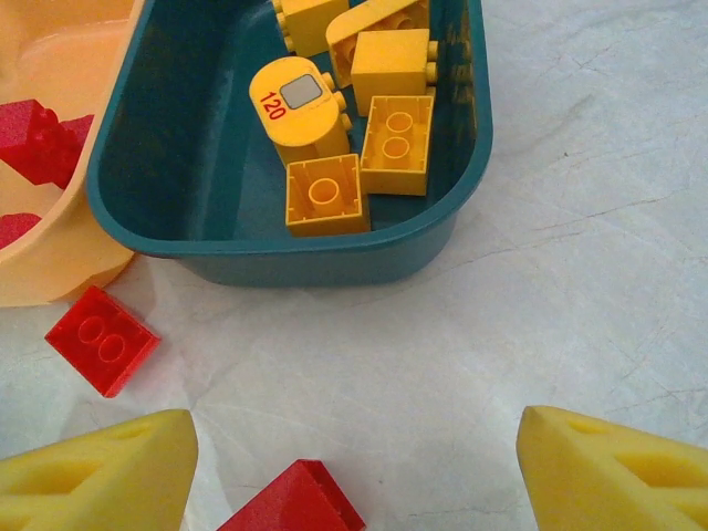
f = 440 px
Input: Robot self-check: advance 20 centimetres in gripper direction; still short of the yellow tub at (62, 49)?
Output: yes
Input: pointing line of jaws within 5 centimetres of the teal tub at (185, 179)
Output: no
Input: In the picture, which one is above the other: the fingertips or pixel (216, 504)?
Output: In the picture, the fingertips are above pixel (216, 504).
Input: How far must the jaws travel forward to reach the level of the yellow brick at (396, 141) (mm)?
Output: 151 millimetres from the fingertips.
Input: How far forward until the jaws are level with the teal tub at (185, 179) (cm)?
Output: Still 16.5 centimetres.
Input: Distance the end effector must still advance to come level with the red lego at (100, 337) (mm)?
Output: Approximately 94 millimetres.
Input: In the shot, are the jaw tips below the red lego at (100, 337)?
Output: Yes.
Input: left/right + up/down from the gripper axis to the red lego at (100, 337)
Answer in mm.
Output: The gripper should go 115 millimetres left and 43 millimetres down.
